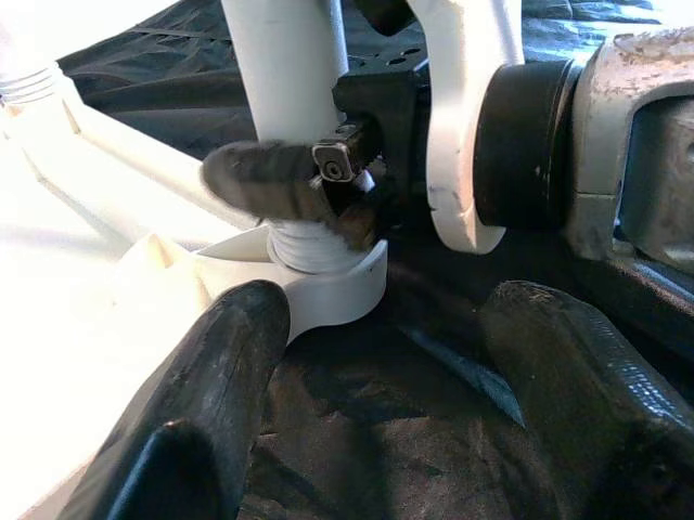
1. Which is closest to the camera between the spot at pixel (415, 443) and the spot at pixel (611, 258)?
spot at pixel (611, 258)
2. The corner socket seen at (326, 286) or the spot at pixel (351, 203), farther from camera?
corner socket seen at (326, 286)
3. What's the distance to the spot at pixel (581, 454) from the camera position in centimeters? Just the number.
6
